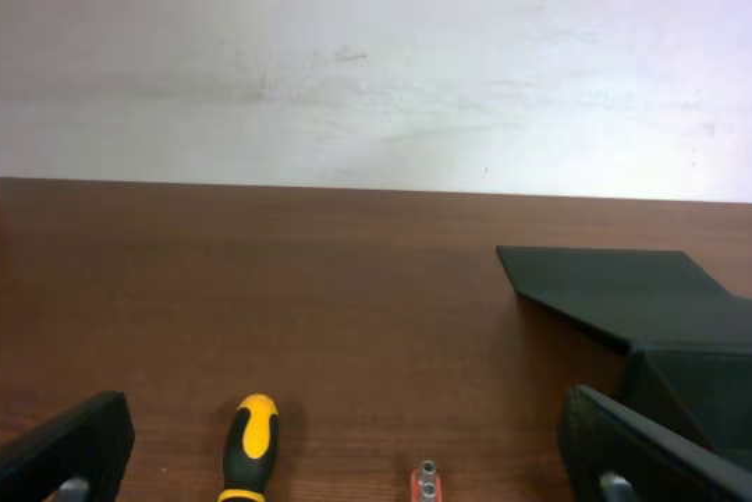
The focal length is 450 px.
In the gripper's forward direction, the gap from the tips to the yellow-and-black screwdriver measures 11 cm.
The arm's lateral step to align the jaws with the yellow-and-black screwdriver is 5 cm to the left.
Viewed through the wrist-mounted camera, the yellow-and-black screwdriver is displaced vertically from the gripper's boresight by 13 cm down.
